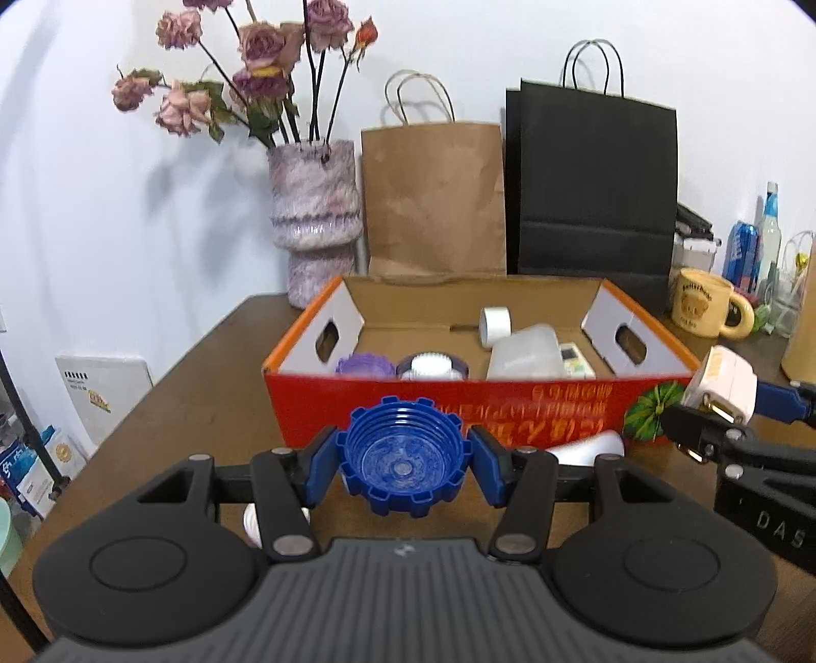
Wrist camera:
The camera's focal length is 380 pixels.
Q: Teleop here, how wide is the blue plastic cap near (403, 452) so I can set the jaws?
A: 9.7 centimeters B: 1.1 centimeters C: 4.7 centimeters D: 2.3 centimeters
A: C
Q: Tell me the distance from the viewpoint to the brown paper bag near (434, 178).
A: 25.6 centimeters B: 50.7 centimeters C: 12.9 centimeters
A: B
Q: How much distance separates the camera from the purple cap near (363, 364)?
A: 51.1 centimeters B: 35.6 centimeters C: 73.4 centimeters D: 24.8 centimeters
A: B
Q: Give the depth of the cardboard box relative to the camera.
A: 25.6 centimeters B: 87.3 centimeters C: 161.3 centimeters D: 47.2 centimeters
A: D
